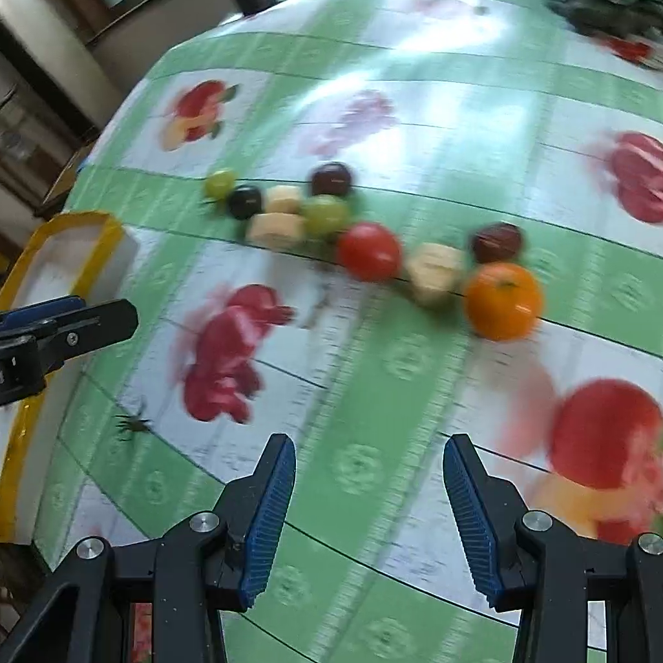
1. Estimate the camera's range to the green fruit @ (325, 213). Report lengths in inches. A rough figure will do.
9
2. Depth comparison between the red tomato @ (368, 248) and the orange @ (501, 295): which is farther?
red tomato
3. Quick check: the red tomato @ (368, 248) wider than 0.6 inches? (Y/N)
Y
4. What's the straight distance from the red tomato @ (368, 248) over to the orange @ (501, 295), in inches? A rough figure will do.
3
